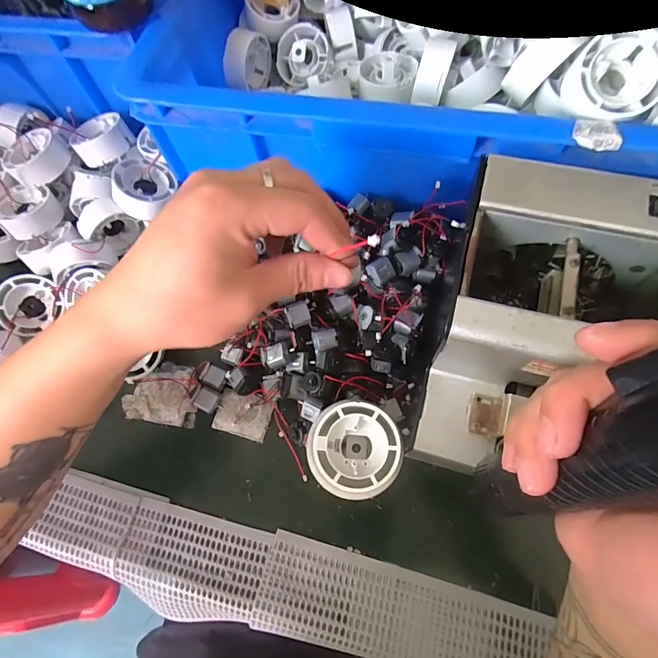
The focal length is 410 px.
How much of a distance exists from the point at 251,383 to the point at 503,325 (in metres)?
0.213

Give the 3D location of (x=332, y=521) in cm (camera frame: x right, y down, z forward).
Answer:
(0.5, 27.6, 58.9)

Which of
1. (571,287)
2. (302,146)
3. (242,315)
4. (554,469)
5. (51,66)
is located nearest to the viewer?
(554,469)

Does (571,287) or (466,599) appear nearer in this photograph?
(571,287)

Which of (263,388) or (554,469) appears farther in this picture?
(263,388)

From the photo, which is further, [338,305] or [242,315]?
[338,305]

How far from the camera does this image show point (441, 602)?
296 millimetres

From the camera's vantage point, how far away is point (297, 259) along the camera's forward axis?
21.4cm

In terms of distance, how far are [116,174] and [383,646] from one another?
434mm

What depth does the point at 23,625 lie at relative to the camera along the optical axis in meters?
0.800

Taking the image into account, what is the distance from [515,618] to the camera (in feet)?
0.915

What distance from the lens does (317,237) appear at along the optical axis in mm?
206

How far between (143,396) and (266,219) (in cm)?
24.8

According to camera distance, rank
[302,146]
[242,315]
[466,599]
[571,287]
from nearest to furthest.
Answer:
[242,315]
[571,287]
[466,599]
[302,146]

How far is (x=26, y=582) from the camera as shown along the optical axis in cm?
76.9

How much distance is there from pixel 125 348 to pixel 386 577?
0.818 feet

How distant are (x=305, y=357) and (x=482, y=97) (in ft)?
0.837

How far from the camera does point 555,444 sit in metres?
0.151

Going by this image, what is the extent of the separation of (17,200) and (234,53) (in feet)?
0.832

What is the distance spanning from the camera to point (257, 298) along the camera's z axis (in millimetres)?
205

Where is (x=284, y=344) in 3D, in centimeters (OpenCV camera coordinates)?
(-3.6, 1.2, 33.6)

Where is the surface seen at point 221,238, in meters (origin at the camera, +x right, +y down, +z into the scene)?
(-0.048, -0.040, 0.182)

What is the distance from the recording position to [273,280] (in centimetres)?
20.9
